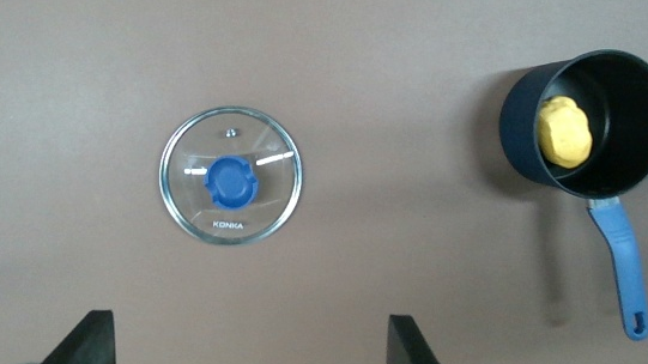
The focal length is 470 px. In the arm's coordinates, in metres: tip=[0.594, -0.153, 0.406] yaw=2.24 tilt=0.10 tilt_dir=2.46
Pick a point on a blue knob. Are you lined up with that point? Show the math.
Blue knob: pixel (231, 183)
Where the gripper would land: (243, 201)
Offset right in the image ≈ -0.013 m
Offset up in the image ≈ 0.021 m
Image right, in the arm's axes = (cos(yaw), sin(yaw)) = (cos(2.24), sin(2.24)) = (-0.620, 0.784)
Image up, in the arm's axes = (-sin(yaw), cos(yaw)) = (-0.784, -0.620)
Move = offset right × image right + offset up × image up = -0.013 × (-0.620, 0.784) + 0.021 × (-0.784, -0.620) = (-0.008, -0.023) m
New position = tip + move = (0.594, -0.153) + (-0.008, -0.023) = (0.586, -0.176) m
Distance to move = √((-0.008)² + (-0.023)²) = 0.024 m
Lined up (within 0.02 m)? 0.024 ≥ 0.02, so no
